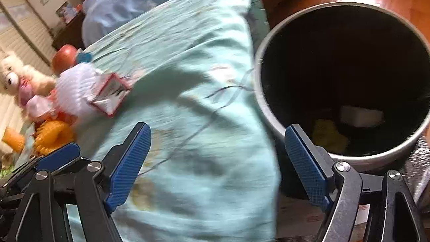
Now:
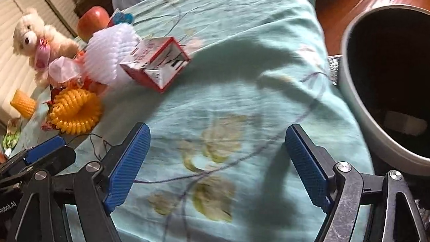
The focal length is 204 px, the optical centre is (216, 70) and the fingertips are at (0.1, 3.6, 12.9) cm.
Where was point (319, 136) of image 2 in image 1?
[216, 142]
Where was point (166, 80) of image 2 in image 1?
[114, 107]
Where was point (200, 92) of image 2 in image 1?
[138, 114]
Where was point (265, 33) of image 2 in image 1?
[185, 59]
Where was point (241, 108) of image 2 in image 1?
[163, 124]
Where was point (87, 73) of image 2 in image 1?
[60, 107]
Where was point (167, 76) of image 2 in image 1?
[114, 104]
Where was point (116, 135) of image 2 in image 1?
[86, 153]
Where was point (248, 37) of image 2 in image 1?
[171, 64]
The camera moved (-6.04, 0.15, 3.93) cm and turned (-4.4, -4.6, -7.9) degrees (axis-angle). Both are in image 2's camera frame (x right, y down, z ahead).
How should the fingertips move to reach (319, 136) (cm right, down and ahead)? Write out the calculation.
Same point in image 1: (216, 142)
Lens distortion: too large to triangulate
Depth by eye ≈ 11.4 cm
Right of the camera ≈ 6.6 cm
Down from the camera ≈ 4.2 cm
Offset = (right, down, depth) - fingertips = (6.6, 4.2, 11.4) - (0.1, 3.6, 12.9) = (6.5, 0.6, -1.5) cm
Between the fingers? no
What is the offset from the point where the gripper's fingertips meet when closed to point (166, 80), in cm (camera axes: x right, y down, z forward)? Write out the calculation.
Same point in image 1: (114, 107)
Lens distortion: too large to triangulate
Depth by eye ≈ 19.0 cm
Right of the camera = (x - centre x) * depth / focal length = (166 - 216) * 19.0 / 204 = -4.7 cm
Down from the camera = (y - centre y) * depth / focal length = (80 - 70) * 19.0 / 204 = 0.9 cm
Offset = (right, down, depth) - fingertips = (-4.7, 0.9, 19.0) - (0.1, 3.6, 12.9) = (-4.8, -2.7, 6.1) cm
Between the fingers? no
